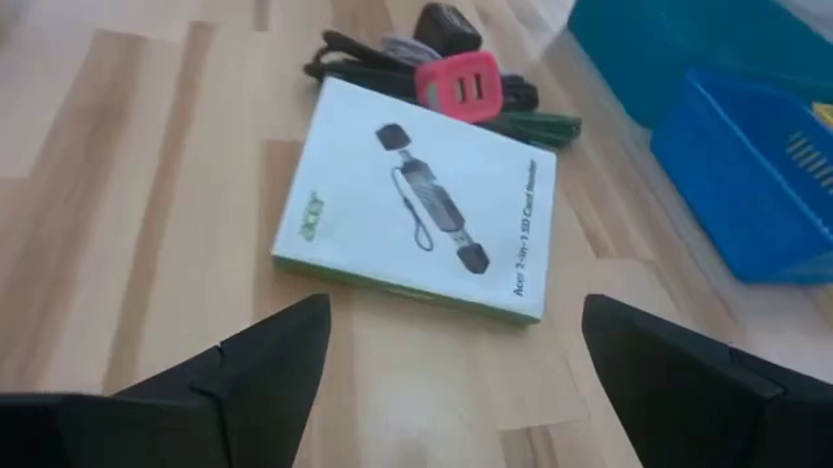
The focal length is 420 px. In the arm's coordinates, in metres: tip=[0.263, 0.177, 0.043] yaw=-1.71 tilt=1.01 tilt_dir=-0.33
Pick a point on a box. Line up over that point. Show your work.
Box: at (421, 202)
Where the gripper would land: (395, 384)
Offset right in the image: about 0.002 m
Offset up in the image: about 0.069 m
Image right, in the arm's axes = (cos(yaw), sin(yaw)) = (cos(-1.71), sin(-1.71)) = (-0.139, -0.990)
Image up, in the arm's axes = (-sin(yaw), cos(yaw)) = (0.990, -0.139)
Move = offset right * image right + offset up * image up = 0.002 * (-0.139, -0.990) + 0.069 * (0.990, -0.139) = (0.068, -0.012) m
New position = tip + move = (0.263, 0.177) + (0.068, -0.012) = (0.331, 0.165) m
Distance to move = sqrt(0.068^2 + (-0.012)^2) = 0.069 m
Already lined up (within 0.02 m)? 0.069 >= 0.02, so no
